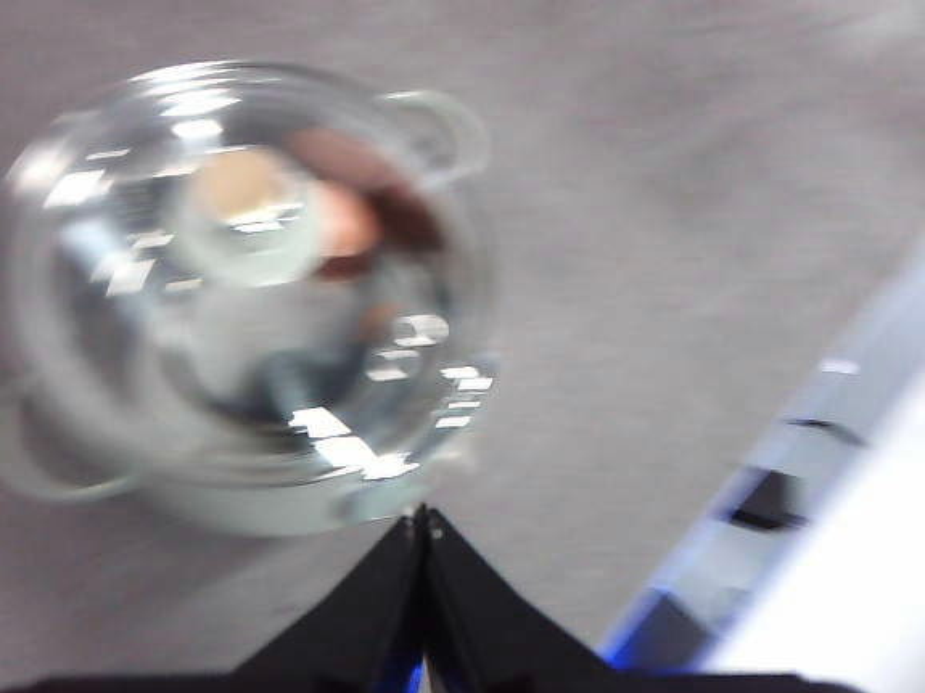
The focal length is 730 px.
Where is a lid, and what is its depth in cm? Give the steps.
Position in the image: (242, 274)
Endpoints: (9, 283), (484, 263)
Span in the image = sqrt((484 - 9)**2 + (283 - 263)**2) = 475 px
Physical span ~ 23.2 cm
Depth = focal length * physical span / span in the image = 730 * 23.2 / 475 = 35.7 cm
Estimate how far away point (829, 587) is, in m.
0.488
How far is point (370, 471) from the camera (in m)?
0.347
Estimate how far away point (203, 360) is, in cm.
45.0
